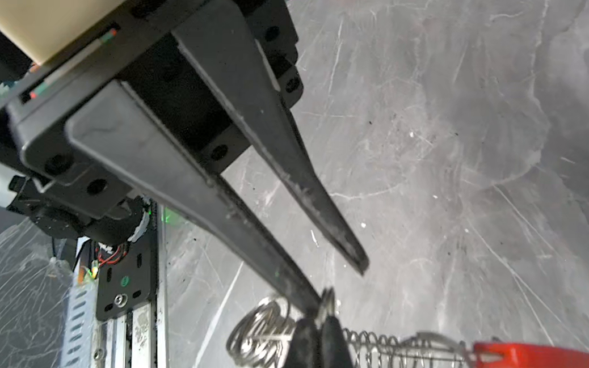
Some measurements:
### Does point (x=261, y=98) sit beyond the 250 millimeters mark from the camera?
No.

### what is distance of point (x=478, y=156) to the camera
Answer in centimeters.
Approximately 36.1 centimeters.

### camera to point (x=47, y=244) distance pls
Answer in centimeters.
Around 53.7 centimeters.

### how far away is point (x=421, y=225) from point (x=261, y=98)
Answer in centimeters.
Approximately 28.7 centimeters.

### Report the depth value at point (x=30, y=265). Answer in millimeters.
About 533 millimeters.

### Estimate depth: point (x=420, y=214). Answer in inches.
I'd estimate 14.3 inches.

